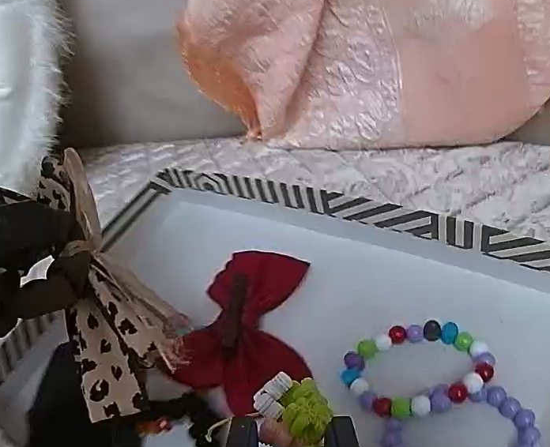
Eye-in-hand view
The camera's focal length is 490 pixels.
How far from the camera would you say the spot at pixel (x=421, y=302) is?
Around 0.260 m.
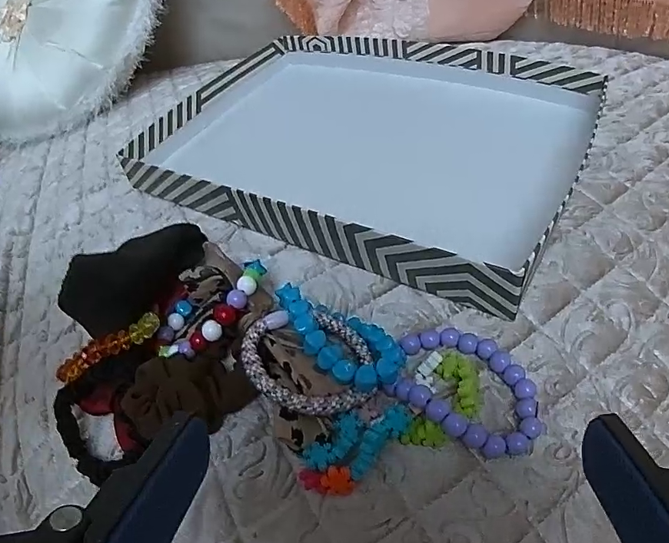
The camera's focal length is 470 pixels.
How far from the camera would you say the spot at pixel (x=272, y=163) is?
Around 0.353 m.
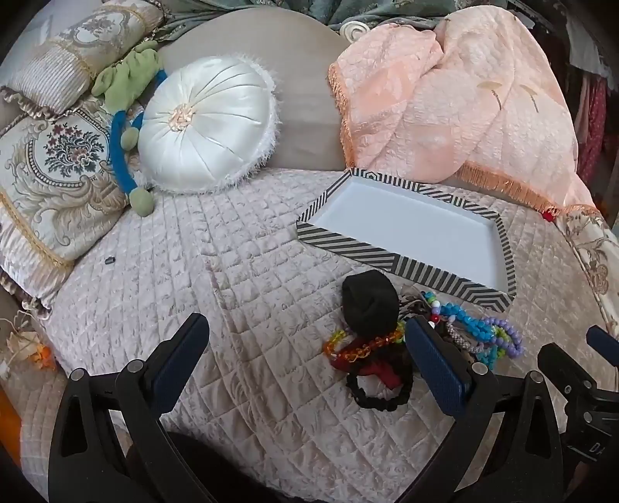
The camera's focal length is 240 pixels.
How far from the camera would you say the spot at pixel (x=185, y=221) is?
Around 0.419 m.
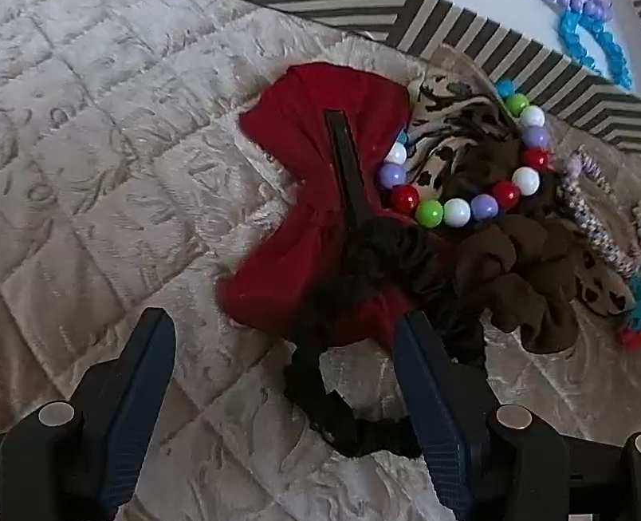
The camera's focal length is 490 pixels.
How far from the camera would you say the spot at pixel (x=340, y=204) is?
Around 0.146 m.
